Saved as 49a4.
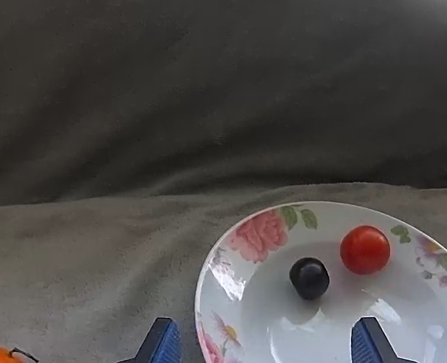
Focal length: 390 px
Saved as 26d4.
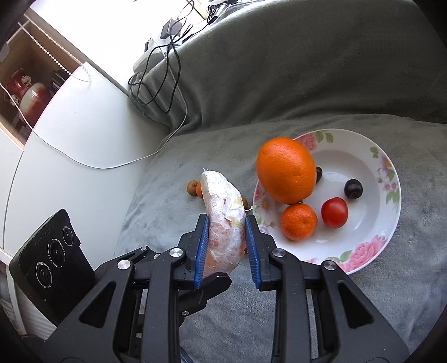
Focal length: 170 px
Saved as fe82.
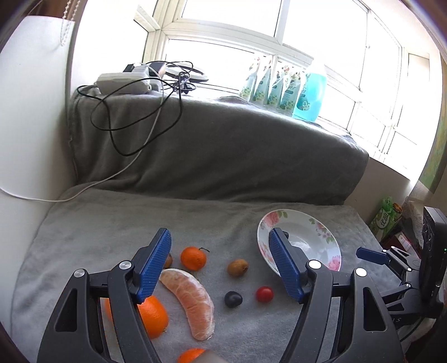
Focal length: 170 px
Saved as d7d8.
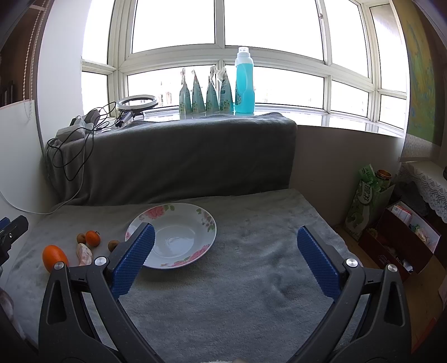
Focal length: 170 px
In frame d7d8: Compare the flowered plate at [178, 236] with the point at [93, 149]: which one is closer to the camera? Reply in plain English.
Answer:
The flowered plate at [178, 236] is closer.
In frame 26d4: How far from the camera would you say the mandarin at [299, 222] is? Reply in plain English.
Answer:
Depth: 0.158 m.
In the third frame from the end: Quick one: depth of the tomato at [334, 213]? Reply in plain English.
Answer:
About 0.146 m from the camera.
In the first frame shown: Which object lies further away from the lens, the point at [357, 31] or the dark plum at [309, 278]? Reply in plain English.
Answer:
The point at [357, 31] is further.
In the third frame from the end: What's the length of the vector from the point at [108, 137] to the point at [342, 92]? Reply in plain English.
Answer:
Close to 0.562 m.
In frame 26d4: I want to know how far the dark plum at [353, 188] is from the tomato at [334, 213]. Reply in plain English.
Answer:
~0.038 m
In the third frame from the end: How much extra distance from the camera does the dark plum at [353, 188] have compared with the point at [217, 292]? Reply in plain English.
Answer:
The dark plum at [353, 188] sits 0.052 m further back.
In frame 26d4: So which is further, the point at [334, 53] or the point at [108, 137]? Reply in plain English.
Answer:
The point at [108, 137] sits farther back.
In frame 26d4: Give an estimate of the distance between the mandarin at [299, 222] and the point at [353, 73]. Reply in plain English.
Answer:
About 0.224 m apart.
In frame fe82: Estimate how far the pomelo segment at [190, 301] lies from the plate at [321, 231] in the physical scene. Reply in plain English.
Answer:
My estimate is 0.285 m.
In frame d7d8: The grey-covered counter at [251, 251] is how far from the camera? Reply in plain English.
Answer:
It's roughly 0.287 m from the lens.
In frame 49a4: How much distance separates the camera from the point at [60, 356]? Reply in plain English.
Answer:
Estimated at 0.174 m.
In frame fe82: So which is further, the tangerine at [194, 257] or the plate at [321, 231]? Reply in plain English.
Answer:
The plate, I'd say.
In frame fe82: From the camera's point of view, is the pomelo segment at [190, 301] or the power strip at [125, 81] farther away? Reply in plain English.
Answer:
The power strip, I'd say.
